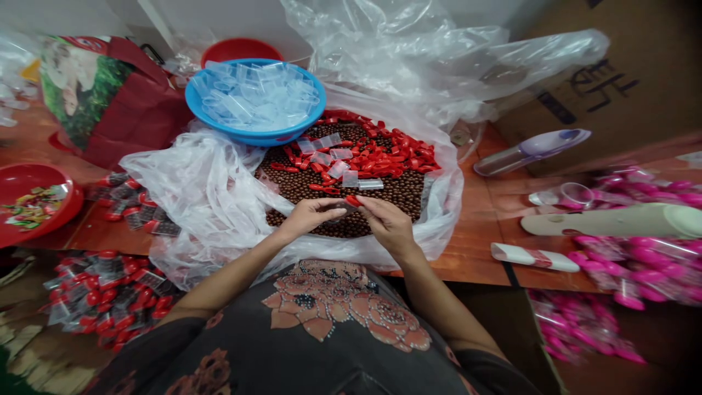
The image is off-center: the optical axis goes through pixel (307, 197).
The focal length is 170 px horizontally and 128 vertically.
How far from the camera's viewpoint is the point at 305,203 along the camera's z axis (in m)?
0.291

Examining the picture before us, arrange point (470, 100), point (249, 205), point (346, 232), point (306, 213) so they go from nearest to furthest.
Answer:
1. point (306, 213)
2. point (249, 205)
3. point (346, 232)
4. point (470, 100)

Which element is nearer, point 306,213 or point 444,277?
point 306,213

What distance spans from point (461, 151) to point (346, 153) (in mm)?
359

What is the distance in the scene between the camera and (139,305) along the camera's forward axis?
1.409 ft

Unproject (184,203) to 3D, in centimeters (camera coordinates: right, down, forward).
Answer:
(-25.1, 1.5, 35.1)

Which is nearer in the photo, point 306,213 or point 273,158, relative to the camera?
point 306,213

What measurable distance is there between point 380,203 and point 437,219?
0.646 feet

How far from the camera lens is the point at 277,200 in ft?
1.283

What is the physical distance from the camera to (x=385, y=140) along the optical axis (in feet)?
1.577

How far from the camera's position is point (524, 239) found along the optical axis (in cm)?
43.1

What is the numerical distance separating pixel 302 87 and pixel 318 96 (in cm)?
5.4

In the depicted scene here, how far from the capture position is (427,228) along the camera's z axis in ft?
1.180

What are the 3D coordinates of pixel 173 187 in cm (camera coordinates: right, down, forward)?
(-26.4, -2.7, 33.8)

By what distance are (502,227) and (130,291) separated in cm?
96.2

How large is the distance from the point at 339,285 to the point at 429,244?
24.8cm

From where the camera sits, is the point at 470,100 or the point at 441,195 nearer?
the point at 441,195

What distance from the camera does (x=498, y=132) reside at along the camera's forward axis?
54.3 centimetres

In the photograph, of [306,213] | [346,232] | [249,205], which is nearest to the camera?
[306,213]

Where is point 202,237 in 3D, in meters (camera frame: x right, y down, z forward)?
(-0.203, 0.104, 0.335)

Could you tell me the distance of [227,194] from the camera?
13.89 inches

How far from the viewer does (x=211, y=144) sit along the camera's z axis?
40.0 centimetres

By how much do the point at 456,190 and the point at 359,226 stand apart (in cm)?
23.7
